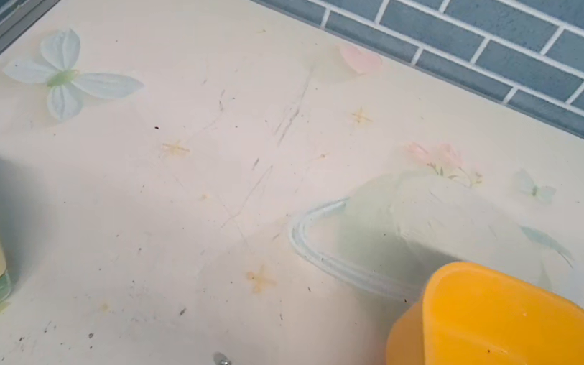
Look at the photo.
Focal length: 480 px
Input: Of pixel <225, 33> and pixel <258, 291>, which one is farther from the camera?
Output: pixel <225, 33>
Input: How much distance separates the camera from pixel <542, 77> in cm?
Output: approximately 59.1 centimeters
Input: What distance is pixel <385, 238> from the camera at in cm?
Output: approximately 42.1 centimeters
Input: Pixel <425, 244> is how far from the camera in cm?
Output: approximately 43.0 centimeters
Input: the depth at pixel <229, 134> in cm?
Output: approximately 44.2 centimeters
